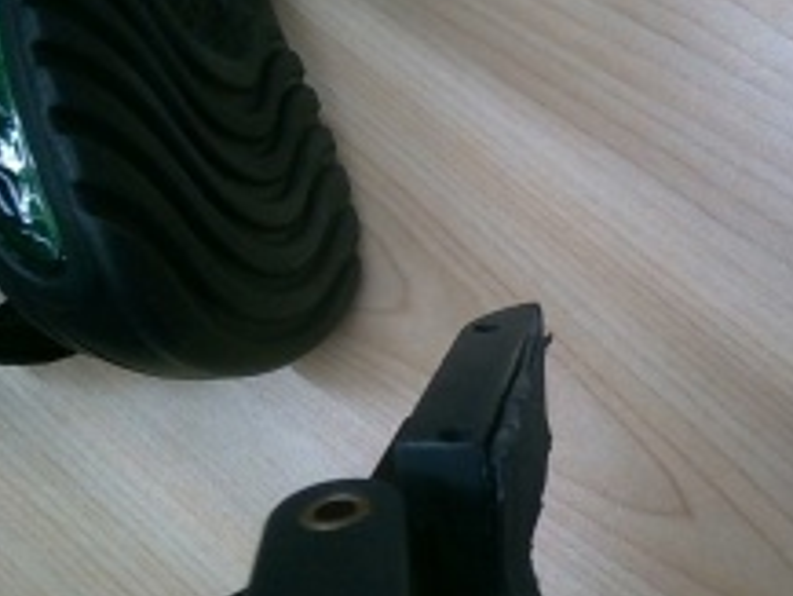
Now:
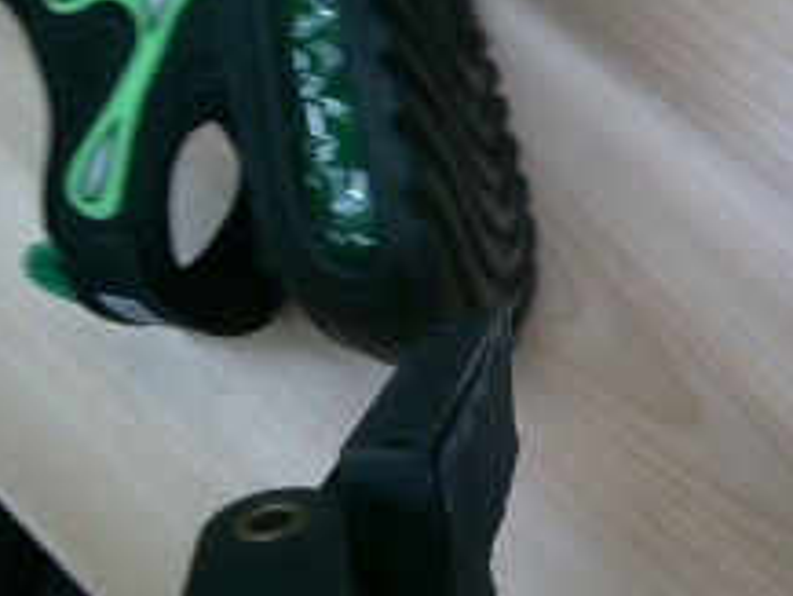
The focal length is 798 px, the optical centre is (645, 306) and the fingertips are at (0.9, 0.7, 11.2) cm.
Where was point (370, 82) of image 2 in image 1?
[29, 73]
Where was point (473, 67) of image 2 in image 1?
[223, 54]
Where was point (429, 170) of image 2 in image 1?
[115, 162]
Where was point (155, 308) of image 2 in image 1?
out of view
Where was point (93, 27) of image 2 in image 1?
out of view
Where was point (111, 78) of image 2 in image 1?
out of view
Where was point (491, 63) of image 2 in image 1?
[288, 53]
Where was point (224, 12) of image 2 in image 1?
out of view
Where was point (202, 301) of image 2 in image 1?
out of view
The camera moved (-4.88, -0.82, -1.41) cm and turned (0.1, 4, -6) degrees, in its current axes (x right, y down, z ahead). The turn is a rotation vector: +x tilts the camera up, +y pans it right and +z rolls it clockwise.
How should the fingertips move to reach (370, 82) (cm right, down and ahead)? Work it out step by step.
In image 1: (29, 73)
Lens distortion: small
Without the rotation = (29, 73) rotated by (-0.1, -4, 6) degrees = (-35, -9)
Shift in x = -35 - 370 = -405 px
Pixels from centre = -35 - 645 = -680 px
Depth = (focal length * move right - pixels from centre * move ahead) / shift = (798 * (-4.88) - (-680) * (-1.41)) / (-405) = (-3894.24 - 958.8) / (-405) = -4853.04 / (-405) = 12.0 cm
Right of the camera = (x - centre x) * depth / focal length = (370 - 645) * 12.0 / 798 = -4.1 cm
Down from the camera = (y - centre y) * depth / focal length = (82 - 306) * 12.0 / 798 = -3.4 cm
Offset = (right, down, depth) - fingertips = (-4.1, -3.4, 12.0) - (0.9, 0.7, 11.2) = (-5.0, -4.1, 0.8) cm
If I closed now, would that point be between the fingertips? no
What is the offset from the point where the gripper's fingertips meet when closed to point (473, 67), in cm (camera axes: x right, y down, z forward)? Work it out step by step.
In image 1: (223, 54)
Lens distortion: small
Without the rotation = (223, 54) rotated by (-0.1, -4, 6) degrees = (180, -2)
Shift in x = 180 - 473 = -293 px
Pixels from centre = 180 - 645 = -465 px
Depth = (focal length * move right - pixels from centre * move ahead) / shift = (798 * (-4.88) - (-465) * (-1.41)) / (-293) = (-3894.24 - 655.65) / (-293) = -4549.89 / (-293) = 15.5 cm
Right of the camera = (x - centre x) * depth / focal length = (473 - 645) * 15.5 / 798 = -3.3 cm
Down from the camera = (y - centre y) * depth / focal length = (67 - 306) * 15.5 / 798 = -4.6 cm
Offset = (right, down, depth) - fingertips = (-3.3, -4.6, 15.5) - (0.9, 0.7, 11.2) = (-4.2, -5.3, 4.3) cm
If I closed now, would that point be between the fingertips? no
